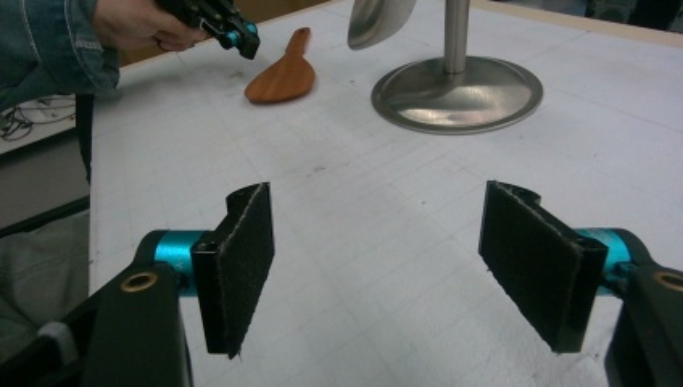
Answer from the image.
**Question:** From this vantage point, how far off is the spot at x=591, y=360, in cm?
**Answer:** Approx. 14 cm.

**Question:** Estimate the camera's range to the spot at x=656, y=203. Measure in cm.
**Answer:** Approx. 19 cm.

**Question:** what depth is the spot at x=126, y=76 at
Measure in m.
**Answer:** Approx. 0.49 m.

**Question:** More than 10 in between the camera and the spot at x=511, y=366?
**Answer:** No.

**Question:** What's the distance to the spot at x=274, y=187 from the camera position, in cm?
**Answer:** Approx. 25 cm.

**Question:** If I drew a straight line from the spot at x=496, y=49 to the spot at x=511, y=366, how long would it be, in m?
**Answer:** Approx. 0.34 m.

